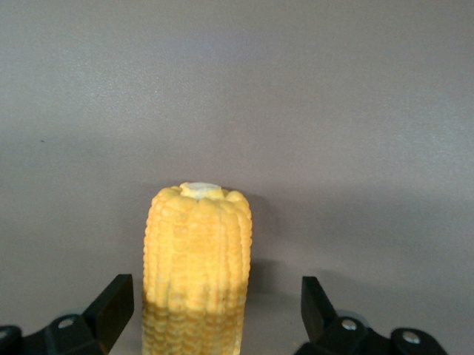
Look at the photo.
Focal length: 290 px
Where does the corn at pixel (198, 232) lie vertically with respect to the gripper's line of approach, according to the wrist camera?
up by 42 millimeters

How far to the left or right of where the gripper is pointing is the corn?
left by 7 millimeters

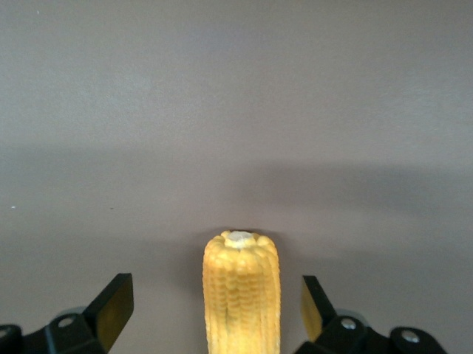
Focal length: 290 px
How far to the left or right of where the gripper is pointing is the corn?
right by 12 millimeters

